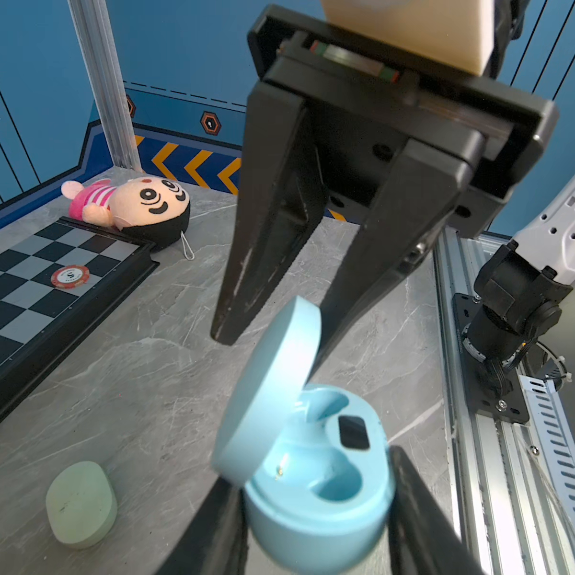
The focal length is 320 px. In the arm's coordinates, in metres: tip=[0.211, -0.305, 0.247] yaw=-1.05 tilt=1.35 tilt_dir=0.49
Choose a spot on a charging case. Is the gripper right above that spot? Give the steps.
Charging case: at (306, 518)
Where the gripper would land: (314, 467)
Gap right in the picture ≈ -0.004 m
Gap up in the picture ≈ -0.017 m
Picture right, in the arm's axes = (cos(yaw), sin(yaw)) = (cos(-1.05), sin(-1.05)) = (0.498, -0.867)
Picture up, in the arm's axes = (-sin(yaw), cos(yaw)) = (0.867, 0.498)
Move = gap right · picture right + gap up · picture up = -0.004 · (0.498, -0.867) + (-0.017) · (0.867, 0.498) = (-0.017, -0.005) m
Goal = tip + move = (0.211, -0.305) + (-0.017, -0.005) = (0.194, -0.310) m
Distance to move = √((-0.017)² + (-0.005)²) = 0.018 m
Lined up (within 0.02 m)? 0.018 < 0.02, so yes
